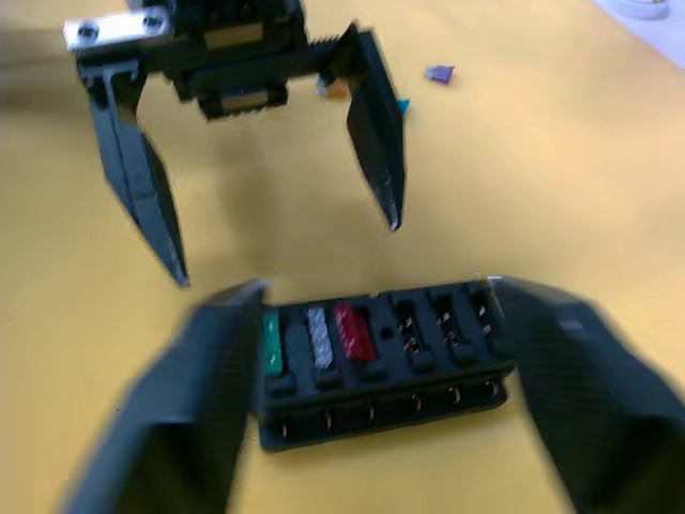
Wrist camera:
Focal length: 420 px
> 8.2 cm: is the fuse box @ (375, 371) farther than that from the camera? Return a boolean.
true
> What's the z-distance of the spot at (578, 337) from the camera (cm)? Leave out the unit.
7.1
> What's the z-distance of the spot at (390, 174) from the camera (cm)? Leave out the unit.
15.6
> checking depth order, the spot at (491, 16) or the spot at (358, 443) nearer the camera?
spot at (358, 443)
> What's the spatial distance between the spot at (491, 16) and the fuse box @ (375, 371) (cm)? Leave out the unit.
34.5
